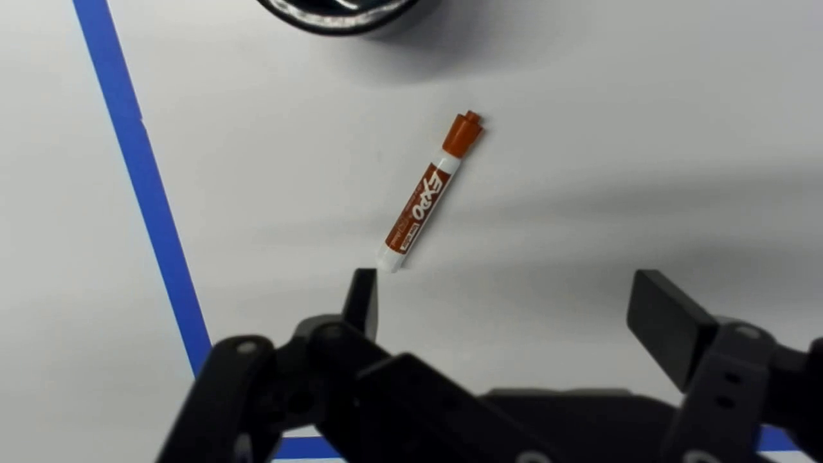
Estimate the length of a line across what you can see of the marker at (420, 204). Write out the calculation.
Real size: about 12.5 cm
Edge pixels: (381, 270), (475, 114)
Apparent size = sqrt((475 - 381)^2 + (270 - 114)^2) = 182 px
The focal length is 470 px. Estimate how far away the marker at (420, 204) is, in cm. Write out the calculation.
Depth = focal length * real size / apparent size = 470 * 12.5 / 182 = 32.3 cm
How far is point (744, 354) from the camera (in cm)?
10.6
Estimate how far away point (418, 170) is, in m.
0.317
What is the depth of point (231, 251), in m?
0.355
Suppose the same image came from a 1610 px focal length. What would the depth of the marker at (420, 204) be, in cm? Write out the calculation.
Depth = focal length * real size / apparent size = 1610 * 12.5 / 182 = 110.6 cm
